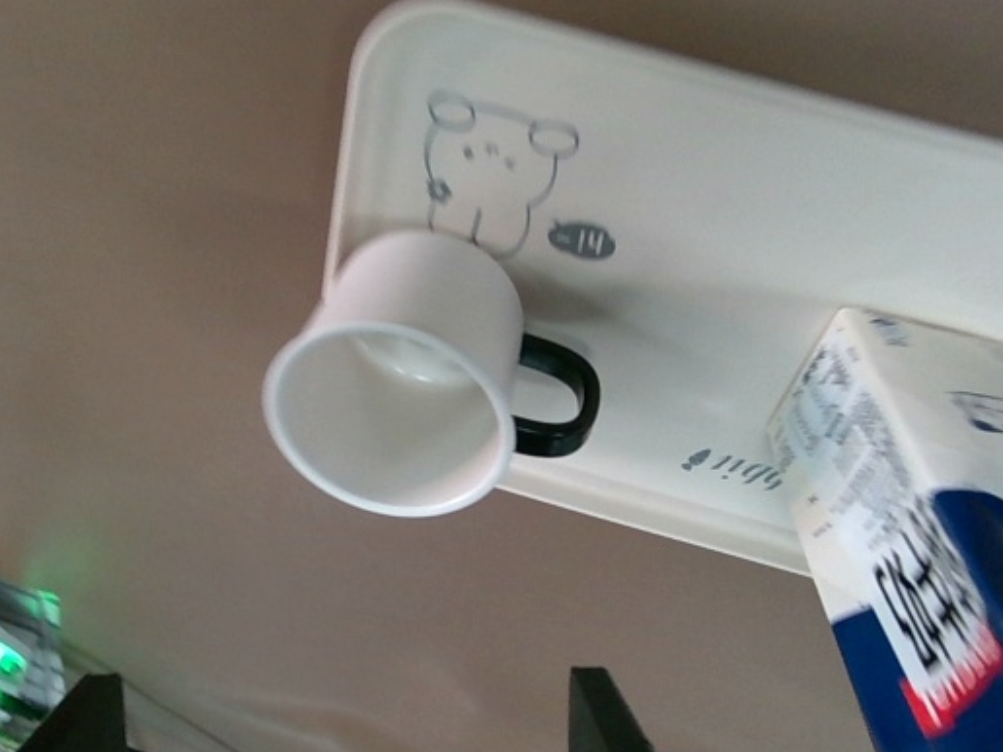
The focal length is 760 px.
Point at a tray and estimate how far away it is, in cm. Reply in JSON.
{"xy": [686, 219], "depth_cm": 29.7}
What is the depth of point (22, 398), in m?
0.45
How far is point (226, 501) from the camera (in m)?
0.47
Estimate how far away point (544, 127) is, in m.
0.29
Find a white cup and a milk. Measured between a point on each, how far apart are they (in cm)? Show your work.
White cup: pixel (413, 384), depth ≈ 37.6 cm
Milk: pixel (920, 550), depth ≈ 22.8 cm
Gap in the image plane ≈ 16.1 cm
Depth gap = 37.6 − 22.8 = 14.8 cm
Distance = √(gap in the image plane² + depth gap²) = √(16.1² + 14.8²) = 21.9 cm
